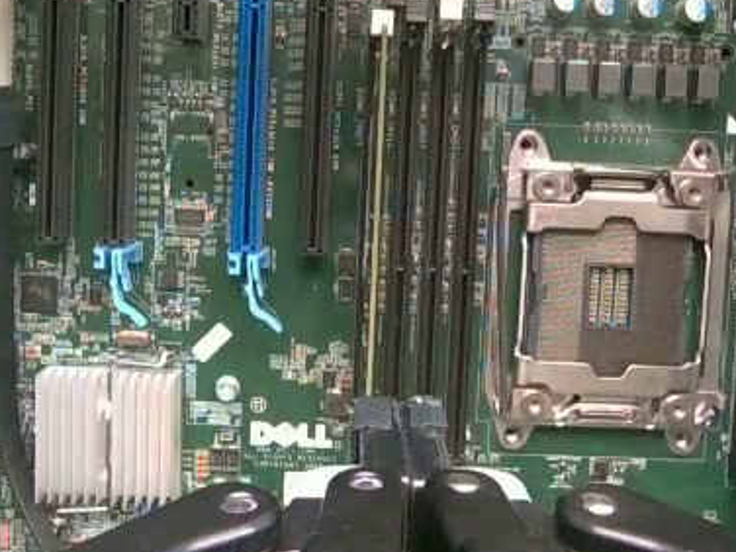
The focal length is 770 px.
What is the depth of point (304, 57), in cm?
24.5
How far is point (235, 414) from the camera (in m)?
0.250
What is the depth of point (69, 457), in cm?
24.2
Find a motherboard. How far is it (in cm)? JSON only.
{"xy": [269, 255], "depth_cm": 24.6}
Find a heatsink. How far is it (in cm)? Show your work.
Location: (108, 421)
Opposite edges: (36, 437), (179, 437)
Span in pixels = 179 - 36 = 143 px
Physical span ≈ 4.5 cm
Distance = focal length × physical span / span in pixels = 770 × 4.5 / 143 = 24.2 cm
